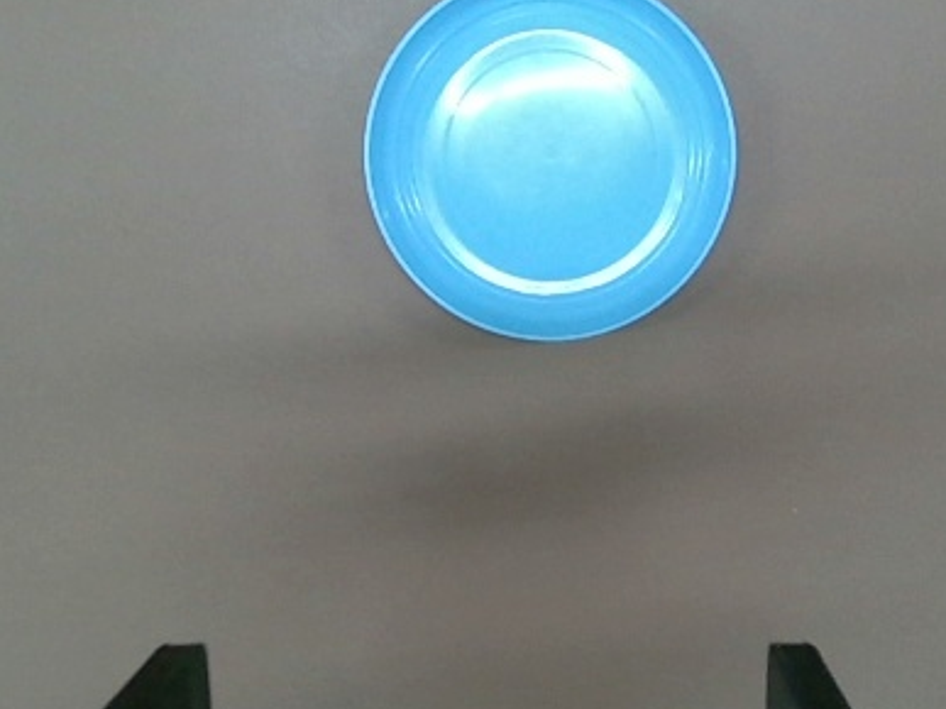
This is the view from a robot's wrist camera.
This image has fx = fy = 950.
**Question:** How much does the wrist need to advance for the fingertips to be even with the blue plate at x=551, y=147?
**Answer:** 36.7 cm.

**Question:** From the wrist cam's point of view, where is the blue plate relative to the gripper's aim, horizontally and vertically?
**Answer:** Right by 1.0 cm / up by 11.7 cm.

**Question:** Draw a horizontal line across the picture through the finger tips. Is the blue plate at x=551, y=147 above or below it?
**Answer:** Above.

